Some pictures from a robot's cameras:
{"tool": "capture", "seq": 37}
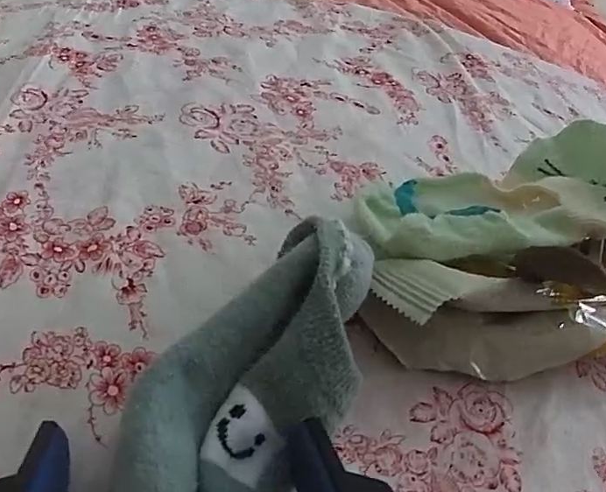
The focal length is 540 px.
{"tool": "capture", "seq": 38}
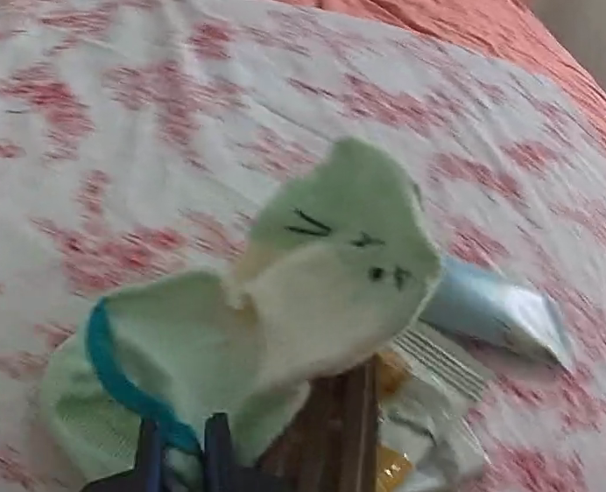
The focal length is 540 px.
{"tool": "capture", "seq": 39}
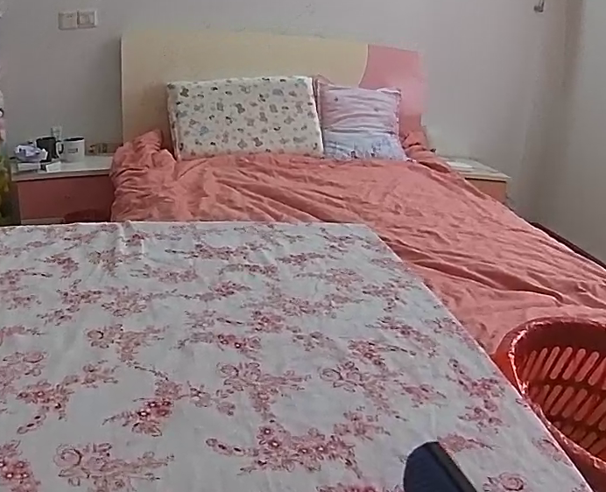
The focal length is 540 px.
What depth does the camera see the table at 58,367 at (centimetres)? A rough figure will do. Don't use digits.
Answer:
Thirty-eight centimetres.
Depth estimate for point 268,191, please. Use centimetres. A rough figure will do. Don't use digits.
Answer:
One hundred eighty-seven centimetres.
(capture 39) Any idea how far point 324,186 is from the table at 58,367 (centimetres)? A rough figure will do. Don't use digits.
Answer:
One hundred seventy-one centimetres.
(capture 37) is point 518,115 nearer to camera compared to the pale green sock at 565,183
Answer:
Nope.
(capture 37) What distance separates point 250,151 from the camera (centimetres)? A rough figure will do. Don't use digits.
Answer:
Twenty-two centimetres.
